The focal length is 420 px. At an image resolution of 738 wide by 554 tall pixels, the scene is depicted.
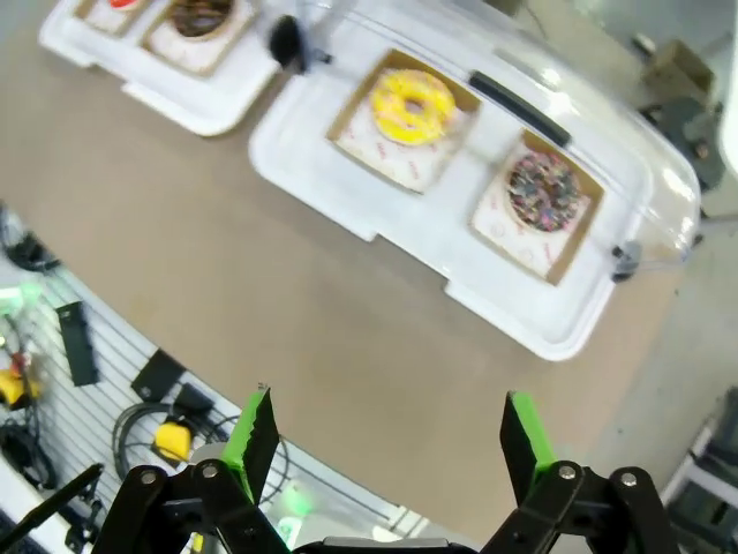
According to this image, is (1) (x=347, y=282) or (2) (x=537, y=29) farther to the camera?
(2) (x=537, y=29)

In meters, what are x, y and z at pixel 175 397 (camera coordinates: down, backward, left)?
(0.181, -0.619, 0.317)

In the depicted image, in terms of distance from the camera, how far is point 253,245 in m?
0.48

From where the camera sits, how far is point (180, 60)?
18.12 inches

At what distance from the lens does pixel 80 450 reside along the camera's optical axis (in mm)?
631

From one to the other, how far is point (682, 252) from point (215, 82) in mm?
558

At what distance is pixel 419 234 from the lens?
47.2 centimetres

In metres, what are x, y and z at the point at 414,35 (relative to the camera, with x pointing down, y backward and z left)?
(-0.202, -0.293, -0.036)

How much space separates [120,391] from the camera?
2.065ft

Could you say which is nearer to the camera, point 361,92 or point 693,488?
point 361,92

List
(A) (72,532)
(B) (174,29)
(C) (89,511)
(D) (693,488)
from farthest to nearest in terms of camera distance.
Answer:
(D) (693,488) > (C) (89,511) > (A) (72,532) > (B) (174,29)

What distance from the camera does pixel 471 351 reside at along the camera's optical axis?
485 mm

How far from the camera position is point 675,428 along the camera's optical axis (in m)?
1.34

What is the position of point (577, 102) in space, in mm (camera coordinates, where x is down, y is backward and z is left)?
(-157, -301, -176)

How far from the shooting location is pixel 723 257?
1.33 metres

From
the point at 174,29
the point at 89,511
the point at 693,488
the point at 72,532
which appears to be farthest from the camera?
the point at 693,488

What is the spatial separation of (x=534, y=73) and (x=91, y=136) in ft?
1.84

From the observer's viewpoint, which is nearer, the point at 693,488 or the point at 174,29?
the point at 174,29

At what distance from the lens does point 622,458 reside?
134.8cm

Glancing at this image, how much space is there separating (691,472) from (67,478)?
2145 mm

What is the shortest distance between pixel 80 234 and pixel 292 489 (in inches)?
20.19

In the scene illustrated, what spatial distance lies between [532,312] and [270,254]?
1.043 feet

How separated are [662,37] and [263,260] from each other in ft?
6.98
